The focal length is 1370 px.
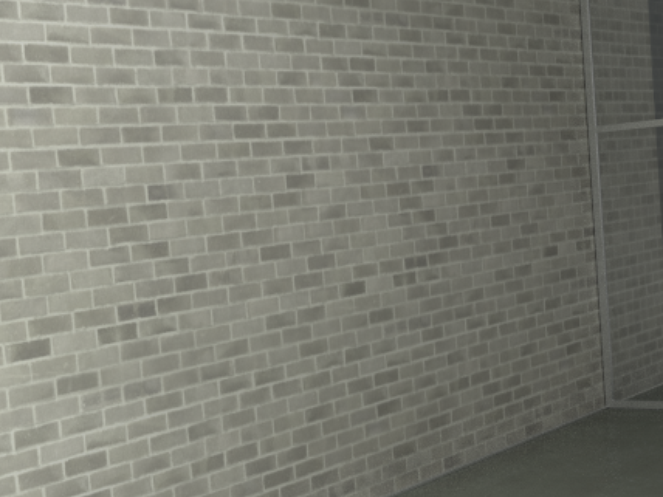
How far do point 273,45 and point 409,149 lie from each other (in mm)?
1374

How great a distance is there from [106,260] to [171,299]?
463 mm

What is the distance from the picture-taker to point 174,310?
632 centimetres

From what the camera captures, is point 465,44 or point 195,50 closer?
point 195,50

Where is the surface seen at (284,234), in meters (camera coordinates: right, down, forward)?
(-0.24, -0.07, 7.06)

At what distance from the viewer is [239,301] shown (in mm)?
6726

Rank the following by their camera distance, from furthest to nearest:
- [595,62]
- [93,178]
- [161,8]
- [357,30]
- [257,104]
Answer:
1. [595,62]
2. [357,30]
3. [257,104]
4. [161,8]
5. [93,178]

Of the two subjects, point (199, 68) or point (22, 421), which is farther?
point (199, 68)

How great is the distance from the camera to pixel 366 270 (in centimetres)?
768

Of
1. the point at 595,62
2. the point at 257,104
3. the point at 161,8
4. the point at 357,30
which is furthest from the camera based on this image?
the point at 595,62

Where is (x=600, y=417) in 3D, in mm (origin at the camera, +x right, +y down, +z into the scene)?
(1872, 1191, 9871)

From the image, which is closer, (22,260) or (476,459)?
(22,260)

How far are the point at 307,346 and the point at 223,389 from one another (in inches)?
28.7

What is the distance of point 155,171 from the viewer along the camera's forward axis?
6.25 meters

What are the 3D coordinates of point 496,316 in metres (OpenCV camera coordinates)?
(1.04, 0.44, 8.91)

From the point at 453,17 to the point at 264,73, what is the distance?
2006 millimetres

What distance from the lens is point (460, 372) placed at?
8.50 meters

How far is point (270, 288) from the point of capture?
6.94 metres

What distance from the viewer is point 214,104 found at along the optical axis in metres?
6.64

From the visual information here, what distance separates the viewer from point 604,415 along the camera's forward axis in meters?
9.92

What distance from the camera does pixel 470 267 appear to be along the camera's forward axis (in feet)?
28.4

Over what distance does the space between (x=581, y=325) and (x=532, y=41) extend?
6.68 ft

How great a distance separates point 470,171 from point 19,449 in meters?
4.06
